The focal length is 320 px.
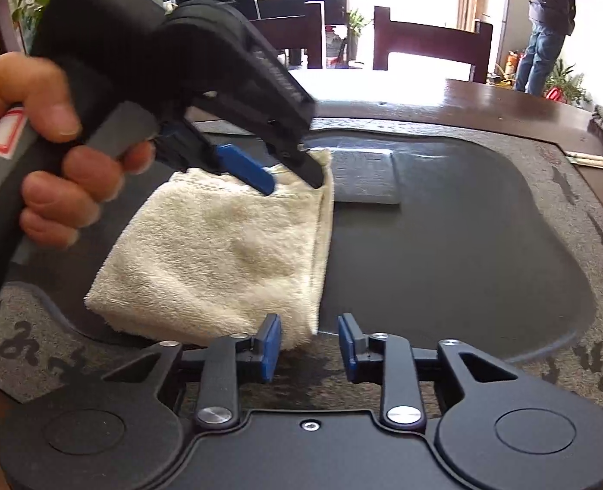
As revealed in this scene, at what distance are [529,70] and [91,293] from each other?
291.1 centimetres

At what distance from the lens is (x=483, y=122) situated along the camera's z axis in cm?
39.1

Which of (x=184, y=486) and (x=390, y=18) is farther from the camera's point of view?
(x=390, y=18)

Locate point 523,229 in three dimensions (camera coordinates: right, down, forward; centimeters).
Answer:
(20.8, -1.4, 25.1)

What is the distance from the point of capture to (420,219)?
0.882 ft

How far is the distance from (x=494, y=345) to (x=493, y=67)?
3.509 m

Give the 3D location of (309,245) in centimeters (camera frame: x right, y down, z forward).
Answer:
(0.5, 0.0, 22.0)

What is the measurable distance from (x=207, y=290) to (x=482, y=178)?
0.963 ft

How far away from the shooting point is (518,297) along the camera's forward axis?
20.4 cm

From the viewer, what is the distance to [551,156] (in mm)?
339

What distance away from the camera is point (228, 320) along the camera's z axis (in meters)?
0.177

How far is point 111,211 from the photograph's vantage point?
0.304 metres

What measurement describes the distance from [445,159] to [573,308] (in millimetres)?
214

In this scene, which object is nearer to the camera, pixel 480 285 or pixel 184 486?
pixel 184 486

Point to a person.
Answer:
(552, 20)

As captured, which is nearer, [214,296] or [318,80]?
[214,296]

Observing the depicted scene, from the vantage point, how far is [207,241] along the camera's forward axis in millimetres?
238

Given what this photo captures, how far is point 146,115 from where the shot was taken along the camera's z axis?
0.136 meters
